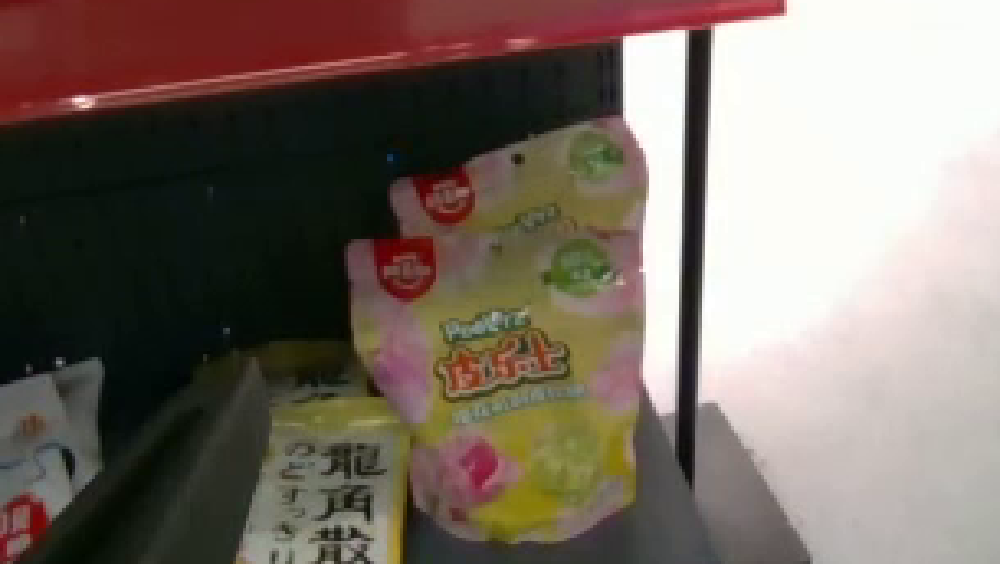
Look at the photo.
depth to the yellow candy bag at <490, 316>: 64 centimetres
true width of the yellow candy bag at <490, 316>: 15 centimetres
